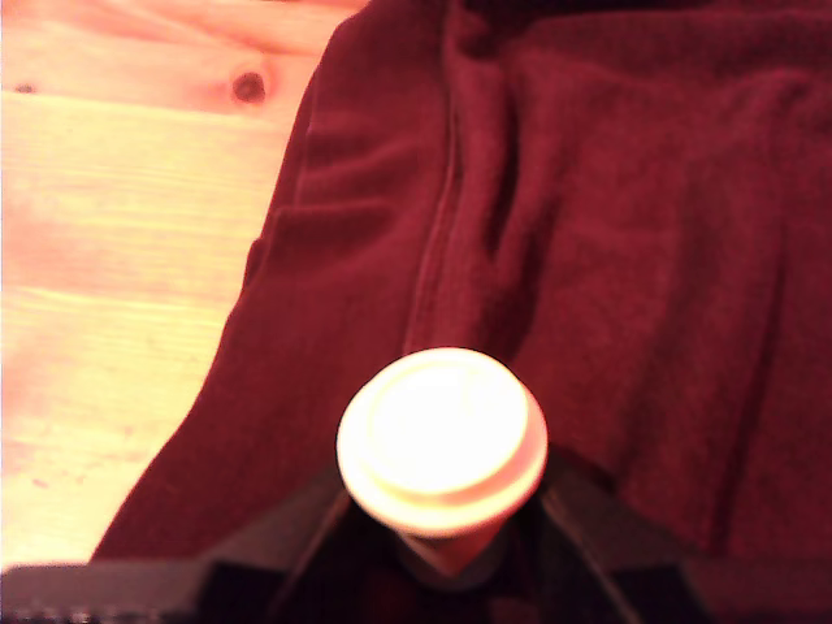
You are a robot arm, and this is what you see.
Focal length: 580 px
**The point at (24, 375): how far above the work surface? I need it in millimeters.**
0

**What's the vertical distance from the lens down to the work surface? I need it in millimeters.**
141

